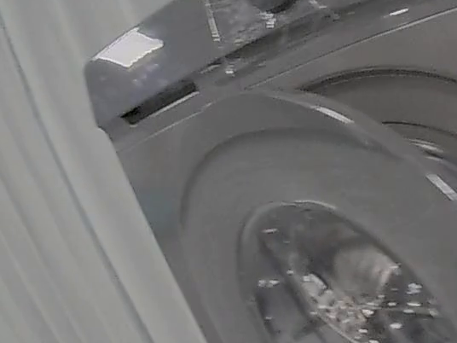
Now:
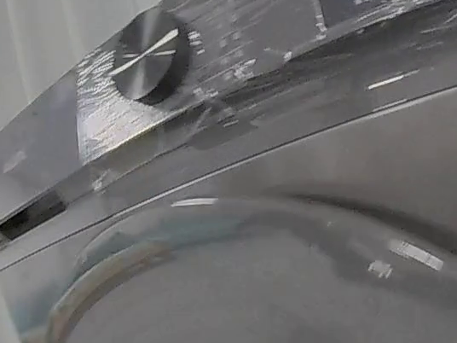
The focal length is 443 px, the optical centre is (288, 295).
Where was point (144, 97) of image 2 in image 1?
[273, 8]
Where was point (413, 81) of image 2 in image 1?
out of view
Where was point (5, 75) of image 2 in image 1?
[32, 3]
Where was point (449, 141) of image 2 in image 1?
out of view
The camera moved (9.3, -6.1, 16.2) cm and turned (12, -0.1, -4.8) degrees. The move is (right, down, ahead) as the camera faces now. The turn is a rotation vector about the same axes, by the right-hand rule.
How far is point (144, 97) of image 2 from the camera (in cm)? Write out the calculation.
In image 1: (273, 8)
Lens distortion: too large to triangulate
Estimated depth ≈ 24.6 cm
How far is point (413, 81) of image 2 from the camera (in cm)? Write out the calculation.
In image 1: out of view, so can't triangulate
Estimated depth ≈ 19.4 cm
